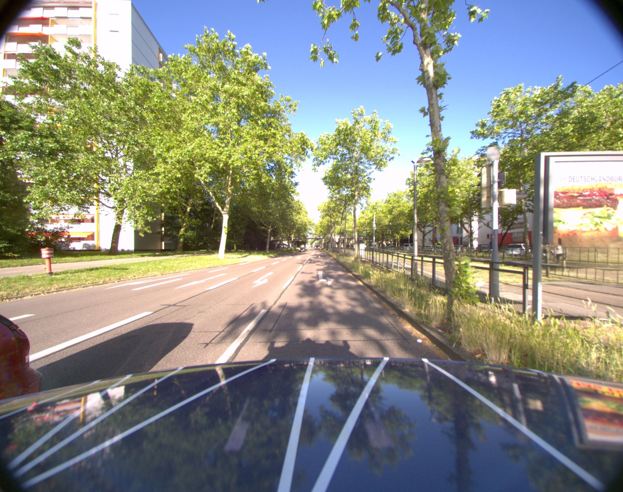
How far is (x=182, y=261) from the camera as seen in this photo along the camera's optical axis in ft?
58.3

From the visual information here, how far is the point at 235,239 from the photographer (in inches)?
1830

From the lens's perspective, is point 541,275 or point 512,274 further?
point 512,274

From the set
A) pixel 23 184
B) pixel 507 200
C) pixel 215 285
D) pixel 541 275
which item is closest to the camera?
pixel 541 275

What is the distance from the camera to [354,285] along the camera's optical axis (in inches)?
357

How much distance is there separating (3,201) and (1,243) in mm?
2503

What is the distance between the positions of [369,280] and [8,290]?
43.2ft

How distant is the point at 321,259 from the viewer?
25.2m

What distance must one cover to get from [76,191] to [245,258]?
50.3 ft

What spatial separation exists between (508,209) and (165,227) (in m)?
43.3

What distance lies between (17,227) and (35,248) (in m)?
3.33

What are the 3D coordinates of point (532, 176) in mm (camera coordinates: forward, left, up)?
(18343, -18387, 5982)

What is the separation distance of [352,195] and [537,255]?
18.2 meters

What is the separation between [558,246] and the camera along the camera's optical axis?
3.17 metres

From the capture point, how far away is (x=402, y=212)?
39.9 metres

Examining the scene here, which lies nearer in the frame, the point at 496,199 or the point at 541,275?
the point at 541,275

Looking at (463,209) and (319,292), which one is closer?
(463,209)

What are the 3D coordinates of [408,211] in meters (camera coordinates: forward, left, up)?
(38.50, -16.87, 6.57)

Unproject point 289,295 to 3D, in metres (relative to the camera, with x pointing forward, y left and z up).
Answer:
(7.70, 0.83, -1.64)

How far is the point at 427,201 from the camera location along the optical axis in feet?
103

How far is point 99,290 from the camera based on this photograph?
30.4ft

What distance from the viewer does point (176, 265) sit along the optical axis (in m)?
16.3

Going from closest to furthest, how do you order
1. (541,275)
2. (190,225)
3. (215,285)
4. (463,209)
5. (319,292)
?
(541,275), (463,209), (319,292), (215,285), (190,225)
